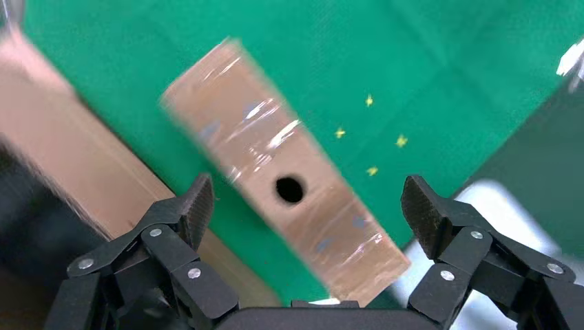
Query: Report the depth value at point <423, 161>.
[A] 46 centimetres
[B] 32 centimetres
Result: [A] 46 centimetres
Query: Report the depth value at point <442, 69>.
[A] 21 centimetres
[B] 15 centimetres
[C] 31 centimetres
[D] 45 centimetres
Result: [D] 45 centimetres
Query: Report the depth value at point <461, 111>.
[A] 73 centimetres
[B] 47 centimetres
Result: [B] 47 centimetres
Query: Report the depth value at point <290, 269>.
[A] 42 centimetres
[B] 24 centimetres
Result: [A] 42 centimetres
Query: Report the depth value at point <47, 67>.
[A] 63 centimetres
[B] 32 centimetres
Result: [B] 32 centimetres
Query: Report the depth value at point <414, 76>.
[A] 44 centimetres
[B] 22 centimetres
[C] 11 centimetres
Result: [A] 44 centimetres
